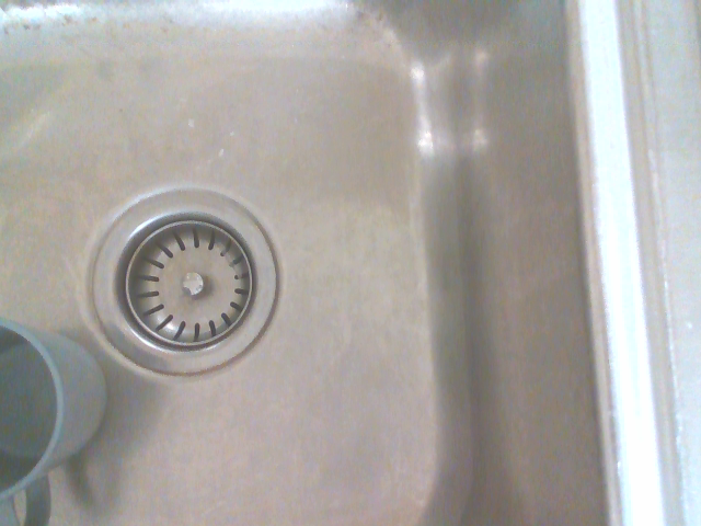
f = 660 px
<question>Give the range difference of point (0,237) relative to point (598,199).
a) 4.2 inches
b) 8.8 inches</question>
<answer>a) 4.2 inches</answer>
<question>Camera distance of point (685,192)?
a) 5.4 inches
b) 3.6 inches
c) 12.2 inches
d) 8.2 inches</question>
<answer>d) 8.2 inches</answer>
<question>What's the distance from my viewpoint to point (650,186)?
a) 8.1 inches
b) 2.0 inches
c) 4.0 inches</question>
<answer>a) 8.1 inches</answer>
